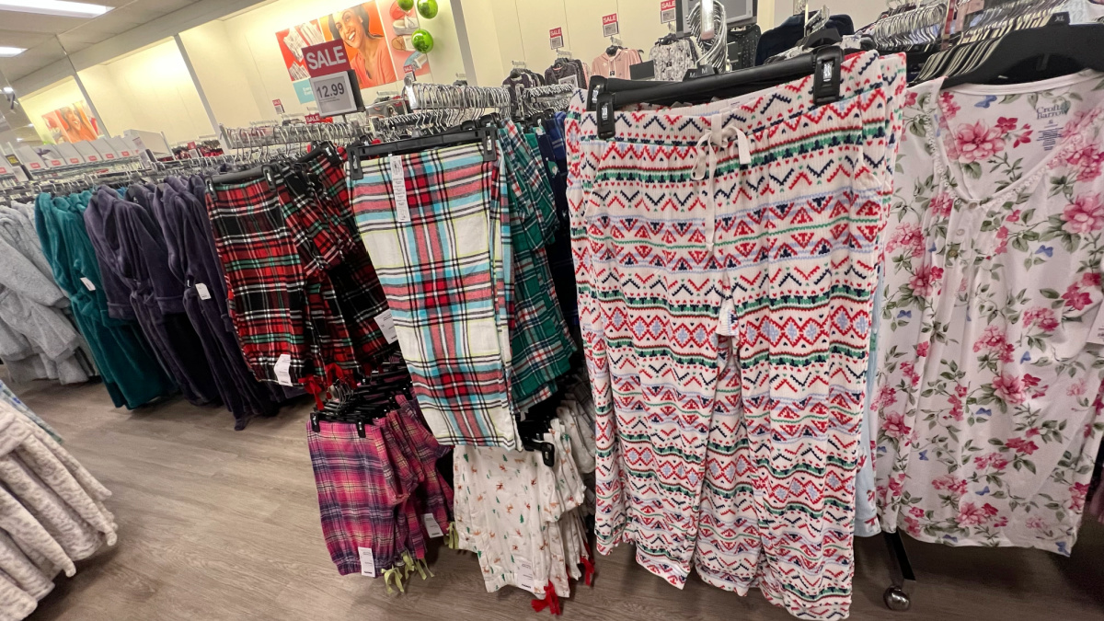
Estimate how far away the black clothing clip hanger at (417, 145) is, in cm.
100.6
